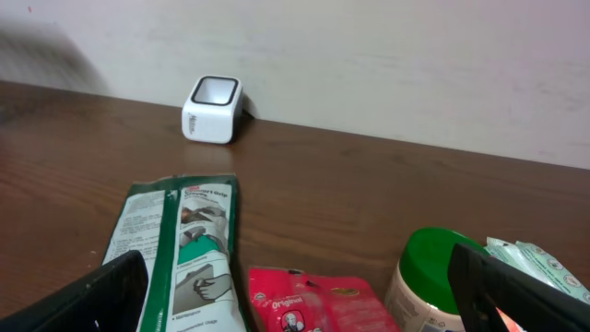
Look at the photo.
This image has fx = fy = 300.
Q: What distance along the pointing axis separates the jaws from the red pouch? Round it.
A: about 0.09 m
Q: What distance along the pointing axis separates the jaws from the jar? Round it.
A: about 0.08 m
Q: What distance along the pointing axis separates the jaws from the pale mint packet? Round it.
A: about 0.15 m
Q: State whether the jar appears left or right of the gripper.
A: right
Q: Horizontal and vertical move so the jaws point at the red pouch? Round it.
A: right: 0.01 m / down: 0.12 m
